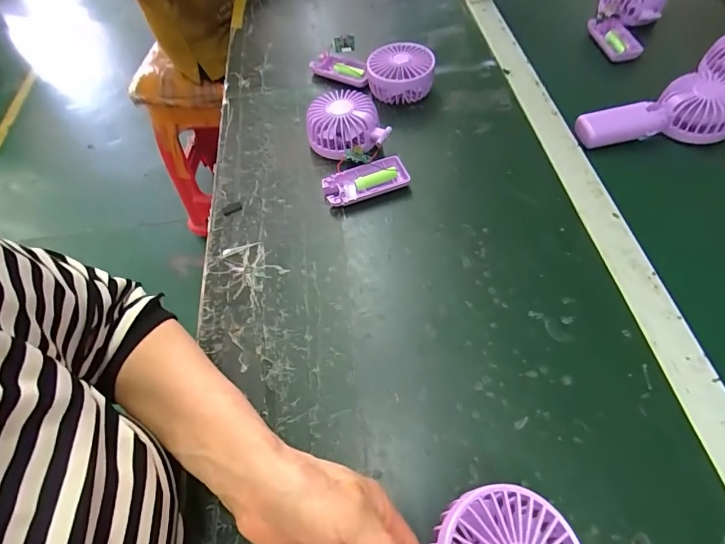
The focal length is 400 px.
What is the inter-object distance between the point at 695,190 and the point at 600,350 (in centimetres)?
33.2

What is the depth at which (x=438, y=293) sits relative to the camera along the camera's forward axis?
0.382 m

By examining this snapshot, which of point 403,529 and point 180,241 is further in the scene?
point 180,241

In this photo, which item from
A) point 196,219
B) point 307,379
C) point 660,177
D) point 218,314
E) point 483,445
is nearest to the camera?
point 483,445

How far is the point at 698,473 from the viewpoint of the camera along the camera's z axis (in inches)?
11.45

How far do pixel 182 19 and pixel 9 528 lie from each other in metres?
0.986

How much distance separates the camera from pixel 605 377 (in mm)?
330

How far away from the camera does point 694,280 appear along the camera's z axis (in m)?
0.559

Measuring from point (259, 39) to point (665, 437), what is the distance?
2.401 ft

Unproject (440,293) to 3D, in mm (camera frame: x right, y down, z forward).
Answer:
(74, 20, 383)

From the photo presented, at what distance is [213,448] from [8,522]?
3.82 inches

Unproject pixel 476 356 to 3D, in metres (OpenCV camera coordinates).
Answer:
(0.099, 0.073, 0.347)

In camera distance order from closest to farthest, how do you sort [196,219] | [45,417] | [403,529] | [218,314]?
[45,417] → [403,529] → [218,314] → [196,219]

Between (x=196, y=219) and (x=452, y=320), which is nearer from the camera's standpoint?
(x=452, y=320)

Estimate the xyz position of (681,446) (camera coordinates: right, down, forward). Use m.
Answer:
(0.240, 0.131, 0.302)

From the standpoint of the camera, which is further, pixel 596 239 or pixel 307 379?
pixel 596 239

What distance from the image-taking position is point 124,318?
0.303 metres

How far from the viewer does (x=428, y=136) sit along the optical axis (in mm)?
508

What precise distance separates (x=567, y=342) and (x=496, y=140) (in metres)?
0.262

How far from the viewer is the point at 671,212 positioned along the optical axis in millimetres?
536

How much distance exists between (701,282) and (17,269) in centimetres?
74.3

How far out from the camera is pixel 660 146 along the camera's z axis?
49.7cm

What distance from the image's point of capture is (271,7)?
74.5 centimetres
